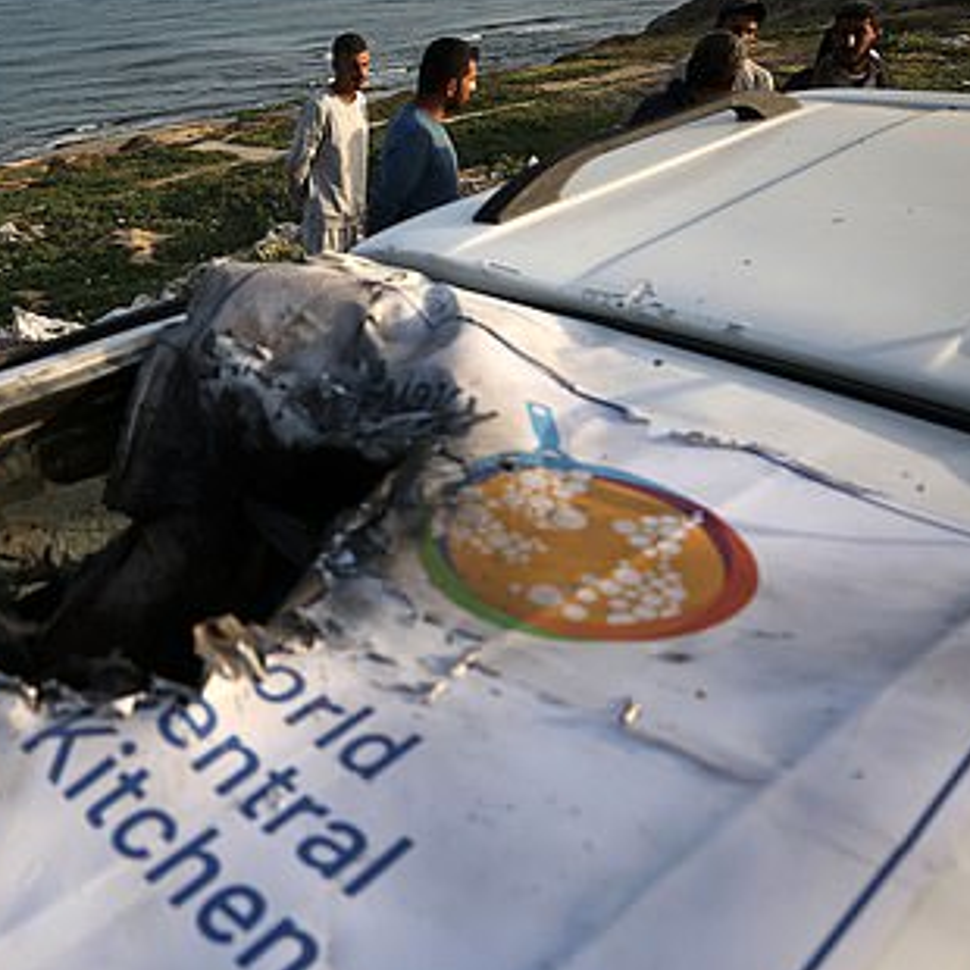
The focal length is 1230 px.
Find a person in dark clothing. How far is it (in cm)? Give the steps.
Position in the image: (423, 136)
Endpoints: (383, 229), (458, 39)
Size in the image = √((458 − 383)² + (229 − 39)²) = 204 px
Physical size ≈ 70.2 cm
Distance = focal length × physical size / size in the image = 1230 × 70.2 / 204 = 423.3 cm
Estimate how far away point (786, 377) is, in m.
1.884
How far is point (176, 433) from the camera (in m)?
2.101
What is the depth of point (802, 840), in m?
1.253
